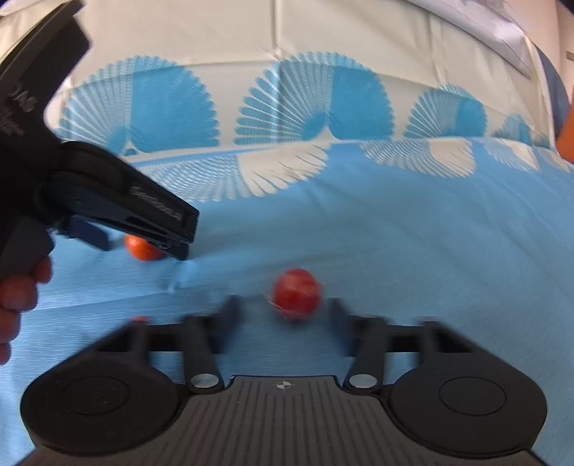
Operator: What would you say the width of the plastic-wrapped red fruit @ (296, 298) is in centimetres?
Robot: 2.6 cm.
